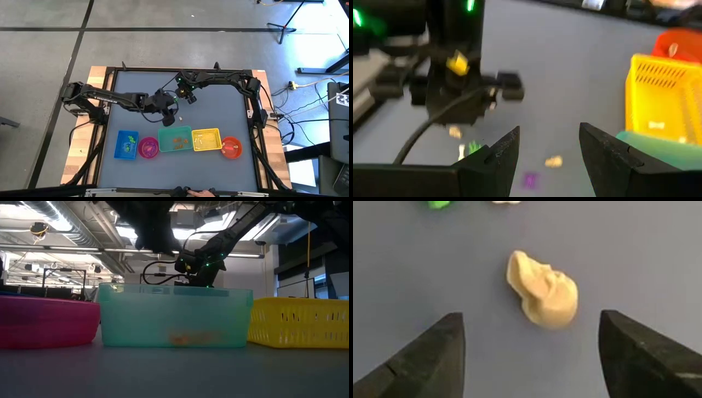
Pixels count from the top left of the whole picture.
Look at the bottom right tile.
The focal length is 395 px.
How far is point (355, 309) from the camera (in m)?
0.10
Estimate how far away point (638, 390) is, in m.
0.08
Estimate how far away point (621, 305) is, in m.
0.13
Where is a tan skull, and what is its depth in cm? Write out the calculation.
Pixel: (542, 289)
Edge pixels: (506, 276), (577, 312)
Span in the image = √((577 - 506)² + (312 - 276)²) = 80 px
Real span ≈ 2.3 cm
Depth = focal length · real span / span in the image = 395 · 2.3 / 80 = 11.4 cm
